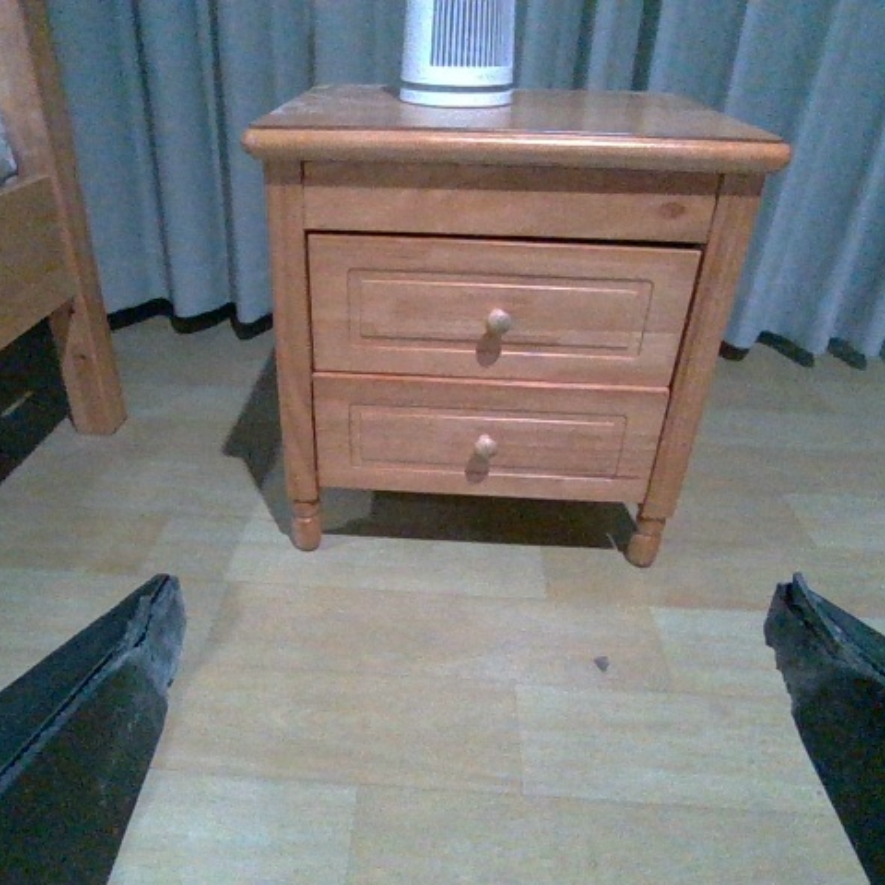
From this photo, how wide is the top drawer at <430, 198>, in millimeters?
58

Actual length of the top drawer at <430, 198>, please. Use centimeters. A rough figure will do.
37

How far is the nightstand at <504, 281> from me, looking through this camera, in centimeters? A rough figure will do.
70

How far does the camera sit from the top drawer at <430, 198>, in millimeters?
657

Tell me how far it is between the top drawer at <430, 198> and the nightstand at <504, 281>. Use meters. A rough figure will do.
0.11

